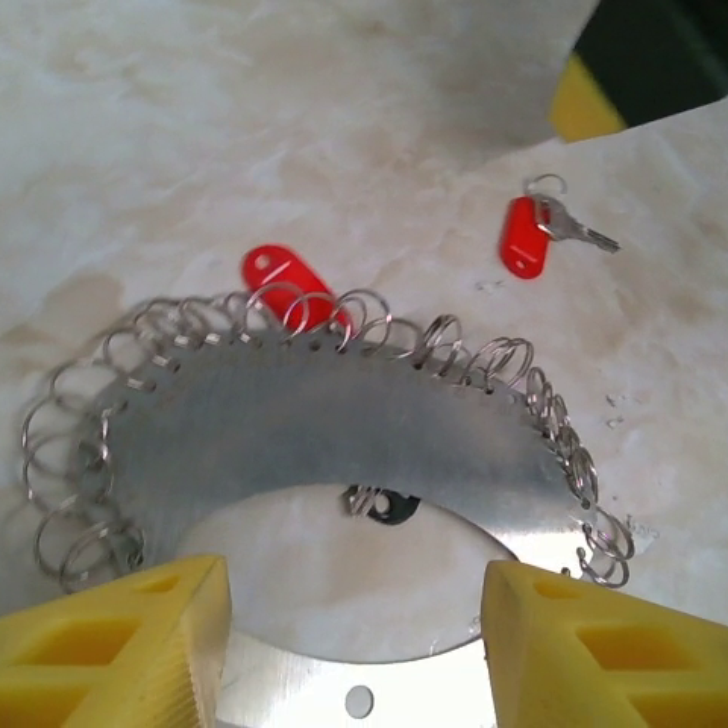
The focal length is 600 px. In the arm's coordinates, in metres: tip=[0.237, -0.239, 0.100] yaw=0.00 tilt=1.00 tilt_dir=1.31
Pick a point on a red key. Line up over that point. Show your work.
Red key: at (269, 264)
Going straight down, the gripper lands at: (239, 629)
Offset right in the picture: about -0.002 m
Offset up in the picture: about 0.123 m
Picture right, in the arm's axes = (cos(yaw), sin(yaw)) = (cos(0.00), sin(0.00)) = (1.000, 0.000)
Picture up, in the arm's axes = (-sin(yaw), cos(yaw)) = (0.000, 1.000)
Move = offset right * picture right + offset up * picture up = -0.002 * (1.000, 0.000) + 0.123 * (0.000, 1.000) = (-0.002, 0.123) m
New position = tip + move = (0.237, -0.239) + (-0.002, 0.123) = (0.235, -0.116) m
Distance to move = sqrt((-0.002)^2 + 0.123^2) = 0.123 m
Lined up before moving (within 0.02 m)? 0.123 >= 0.02, so no
